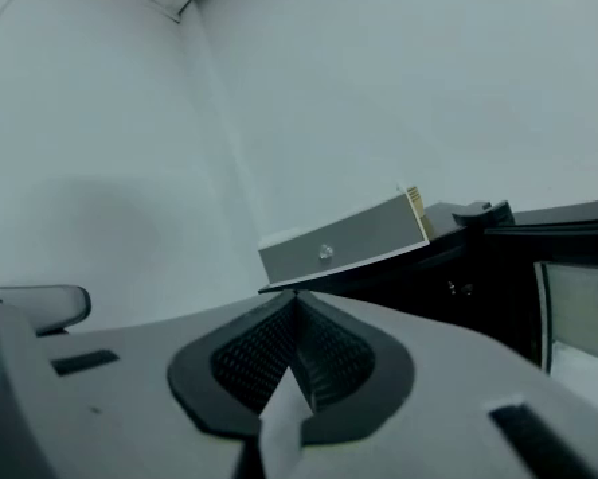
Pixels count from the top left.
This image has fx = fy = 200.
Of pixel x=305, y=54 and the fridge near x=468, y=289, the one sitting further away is pixel x=305, y=54.
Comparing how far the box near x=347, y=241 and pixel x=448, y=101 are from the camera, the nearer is the box near x=347, y=241.
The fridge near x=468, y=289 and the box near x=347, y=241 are 20.0 cm apart.
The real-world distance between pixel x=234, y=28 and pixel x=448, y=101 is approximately 97.2 cm.
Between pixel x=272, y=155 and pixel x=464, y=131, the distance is 60.3 cm.
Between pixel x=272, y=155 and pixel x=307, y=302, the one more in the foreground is pixel x=307, y=302.
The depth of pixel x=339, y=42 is 46.9 cm.
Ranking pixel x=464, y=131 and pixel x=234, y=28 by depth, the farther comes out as pixel x=234, y=28.
